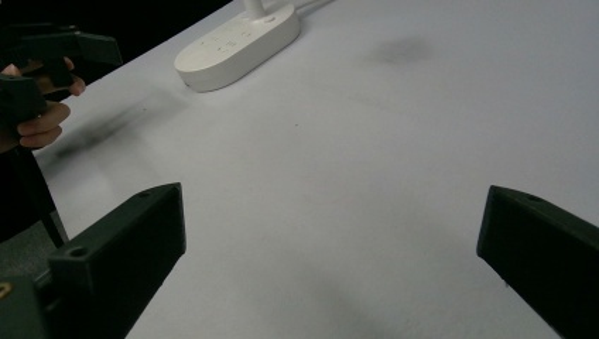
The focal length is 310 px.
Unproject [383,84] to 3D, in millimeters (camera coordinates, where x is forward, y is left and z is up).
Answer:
(290, -80, 81)

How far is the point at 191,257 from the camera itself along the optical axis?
217mm

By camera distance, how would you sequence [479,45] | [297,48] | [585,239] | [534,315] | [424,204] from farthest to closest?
[297,48]
[479,45]
[424,204]
[534,315]
[585,239]

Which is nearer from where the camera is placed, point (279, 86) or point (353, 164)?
point (353, 164)

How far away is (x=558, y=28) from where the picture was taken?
271mm

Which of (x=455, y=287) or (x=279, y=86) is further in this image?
(x=279, y=86)

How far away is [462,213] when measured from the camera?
18.4 centimetres

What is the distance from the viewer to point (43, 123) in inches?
12.12

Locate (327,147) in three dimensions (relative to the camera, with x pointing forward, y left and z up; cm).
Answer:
(25.4, -2.3, 1.8)

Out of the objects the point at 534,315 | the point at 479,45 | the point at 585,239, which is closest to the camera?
the point at 585,239

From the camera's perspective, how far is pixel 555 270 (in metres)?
0.069

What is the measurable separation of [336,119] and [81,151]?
12.00 inches

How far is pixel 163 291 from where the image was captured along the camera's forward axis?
204 millimetres

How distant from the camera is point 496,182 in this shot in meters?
0.191

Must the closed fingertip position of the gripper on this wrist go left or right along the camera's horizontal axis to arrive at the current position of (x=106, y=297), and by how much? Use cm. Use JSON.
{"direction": "left", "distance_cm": 4.6}

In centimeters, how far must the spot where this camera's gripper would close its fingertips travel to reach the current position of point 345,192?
10.9

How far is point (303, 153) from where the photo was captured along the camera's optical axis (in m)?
0.257

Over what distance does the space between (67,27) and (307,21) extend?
0.933 feet

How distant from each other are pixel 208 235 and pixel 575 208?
0.749ft

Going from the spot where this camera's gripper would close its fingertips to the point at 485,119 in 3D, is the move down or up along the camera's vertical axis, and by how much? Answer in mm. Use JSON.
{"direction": "up", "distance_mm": 44}

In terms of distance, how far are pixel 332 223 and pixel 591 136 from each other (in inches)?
6.80

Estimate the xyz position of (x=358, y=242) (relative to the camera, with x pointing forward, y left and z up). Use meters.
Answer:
(0.191, -0.037, -0.045)

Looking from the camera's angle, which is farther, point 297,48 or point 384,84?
point 297,48

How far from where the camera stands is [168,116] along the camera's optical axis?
36.1cm

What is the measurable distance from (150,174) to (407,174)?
0.234 metres

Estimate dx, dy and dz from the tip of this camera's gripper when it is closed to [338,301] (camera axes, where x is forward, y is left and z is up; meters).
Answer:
(0.058, -0.013, -0.067)
